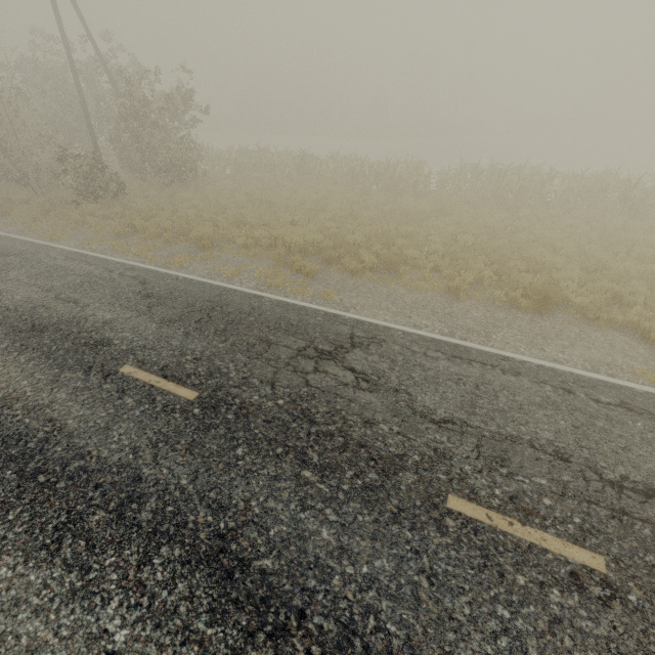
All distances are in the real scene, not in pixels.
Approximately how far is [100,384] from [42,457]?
4.65 feet

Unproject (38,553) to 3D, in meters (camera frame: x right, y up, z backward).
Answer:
(-3.24, -2.53, -3.67)

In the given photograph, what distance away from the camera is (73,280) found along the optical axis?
29.8ft

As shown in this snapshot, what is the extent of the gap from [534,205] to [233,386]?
1685 cm

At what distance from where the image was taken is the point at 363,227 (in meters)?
13.2

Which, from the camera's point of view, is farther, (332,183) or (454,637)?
(332,183)

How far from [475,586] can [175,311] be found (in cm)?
741

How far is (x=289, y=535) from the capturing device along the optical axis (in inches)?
148

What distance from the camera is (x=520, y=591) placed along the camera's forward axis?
333 centimetres

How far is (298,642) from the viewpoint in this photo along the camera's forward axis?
3.04 meters

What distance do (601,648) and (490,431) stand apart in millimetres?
2381

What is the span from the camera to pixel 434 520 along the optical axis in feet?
12.8

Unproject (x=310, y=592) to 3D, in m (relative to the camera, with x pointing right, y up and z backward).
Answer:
(-0.17, -2.70, -3.34)

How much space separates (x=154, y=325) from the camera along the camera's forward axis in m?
7.24

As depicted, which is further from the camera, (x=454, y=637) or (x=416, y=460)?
(x=416, y=460)

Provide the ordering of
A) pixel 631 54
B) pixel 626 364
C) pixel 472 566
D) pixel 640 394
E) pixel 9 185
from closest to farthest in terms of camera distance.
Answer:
pixel 472 566, pixel 640 394, pixel 626 364, pixel 9 185, pixel 631 54

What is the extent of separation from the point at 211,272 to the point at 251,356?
4.79 metres

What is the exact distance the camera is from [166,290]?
8.70 m

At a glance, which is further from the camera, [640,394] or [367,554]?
[640,394]

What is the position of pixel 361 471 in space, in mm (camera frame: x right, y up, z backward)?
(460, -1929, -4395)

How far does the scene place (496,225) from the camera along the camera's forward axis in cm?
1326

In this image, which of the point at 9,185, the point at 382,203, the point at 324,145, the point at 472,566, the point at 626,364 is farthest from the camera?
the point at 324,145
